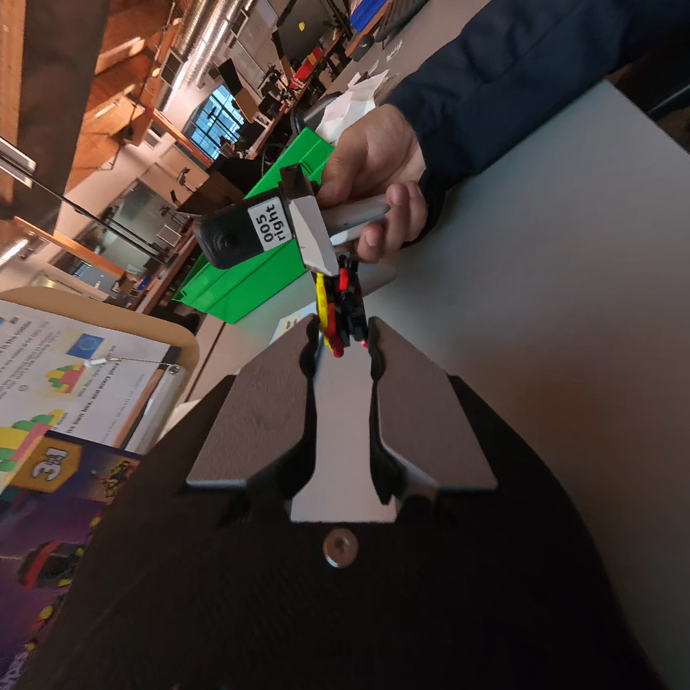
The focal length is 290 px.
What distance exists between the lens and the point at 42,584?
0.619 ft

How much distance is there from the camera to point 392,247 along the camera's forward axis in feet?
0.733

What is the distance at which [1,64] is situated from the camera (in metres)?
3.236

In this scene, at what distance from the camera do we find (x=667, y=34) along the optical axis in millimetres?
190

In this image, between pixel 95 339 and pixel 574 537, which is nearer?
pixel 574 537

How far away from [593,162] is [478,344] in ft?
0.451

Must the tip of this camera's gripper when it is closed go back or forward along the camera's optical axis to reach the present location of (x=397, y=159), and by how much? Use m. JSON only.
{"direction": "forward", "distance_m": 0.068}

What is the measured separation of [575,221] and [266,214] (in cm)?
22.5

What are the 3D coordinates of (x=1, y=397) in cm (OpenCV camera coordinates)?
(-34.4, 5.3, 29.0)

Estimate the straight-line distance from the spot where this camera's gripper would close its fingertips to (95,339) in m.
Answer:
0.362

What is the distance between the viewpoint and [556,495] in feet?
0.201

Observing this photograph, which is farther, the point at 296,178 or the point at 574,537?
the point at 296,178

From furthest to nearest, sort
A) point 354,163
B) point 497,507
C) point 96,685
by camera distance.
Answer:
point 354,163 → point 497,507 → point 96,685

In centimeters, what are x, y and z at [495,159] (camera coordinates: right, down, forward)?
(12.4, -15.3, 23.8)

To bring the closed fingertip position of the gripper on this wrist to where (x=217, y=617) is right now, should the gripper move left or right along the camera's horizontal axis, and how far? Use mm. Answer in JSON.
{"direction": "left", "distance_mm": 18}

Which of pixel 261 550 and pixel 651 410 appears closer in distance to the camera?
pixel 261 550

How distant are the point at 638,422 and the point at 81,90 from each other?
569.9 centimetres

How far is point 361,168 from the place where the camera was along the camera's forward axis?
0.712ft

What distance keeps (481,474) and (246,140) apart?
4288mm

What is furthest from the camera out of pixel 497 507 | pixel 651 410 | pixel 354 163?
pixel 354 163

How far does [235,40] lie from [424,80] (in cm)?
704.8

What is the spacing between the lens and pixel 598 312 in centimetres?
13.6

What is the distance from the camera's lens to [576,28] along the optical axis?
6.92 inches

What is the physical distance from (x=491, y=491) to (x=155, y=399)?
35.4cm

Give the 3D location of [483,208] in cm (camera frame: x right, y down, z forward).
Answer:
(10.9, -10.7, 22.8)

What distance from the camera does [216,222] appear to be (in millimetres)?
239

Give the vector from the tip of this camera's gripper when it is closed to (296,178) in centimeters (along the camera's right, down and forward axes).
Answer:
(-3.0, -8.9, 2.9)
